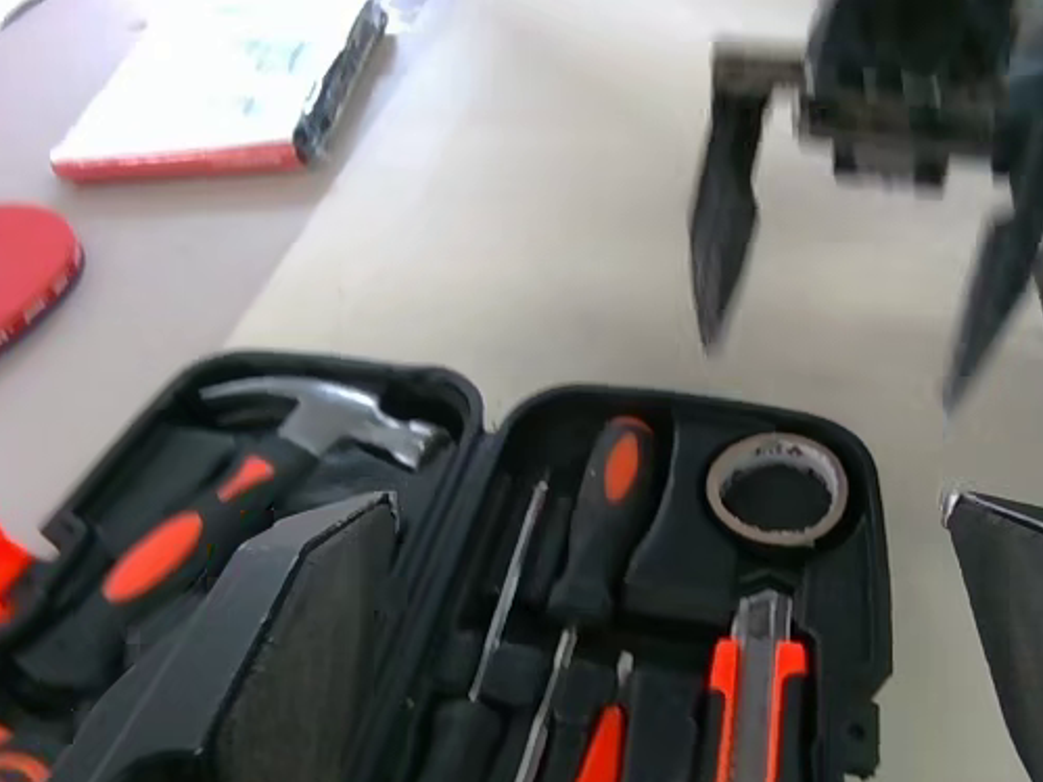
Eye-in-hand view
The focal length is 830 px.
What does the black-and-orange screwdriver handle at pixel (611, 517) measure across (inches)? 1.0in
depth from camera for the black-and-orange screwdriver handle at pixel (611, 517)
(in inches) 10.8in
